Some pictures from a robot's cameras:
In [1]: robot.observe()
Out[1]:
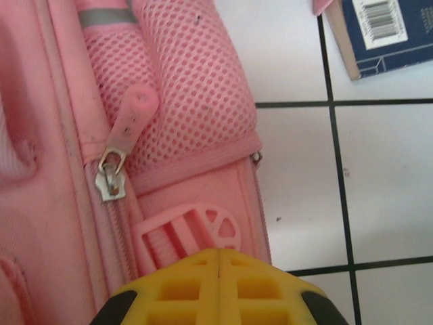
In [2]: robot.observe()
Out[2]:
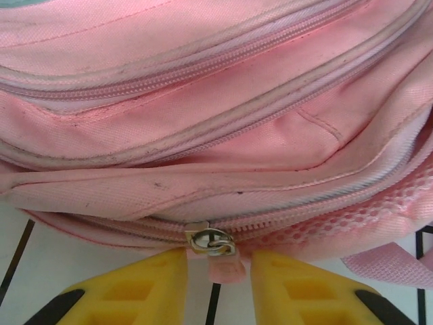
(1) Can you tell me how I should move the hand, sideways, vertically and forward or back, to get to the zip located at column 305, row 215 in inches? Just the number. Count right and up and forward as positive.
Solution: (+1.1, +0.7, +0.1)
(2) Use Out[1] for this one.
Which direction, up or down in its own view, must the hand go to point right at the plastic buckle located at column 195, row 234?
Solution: up
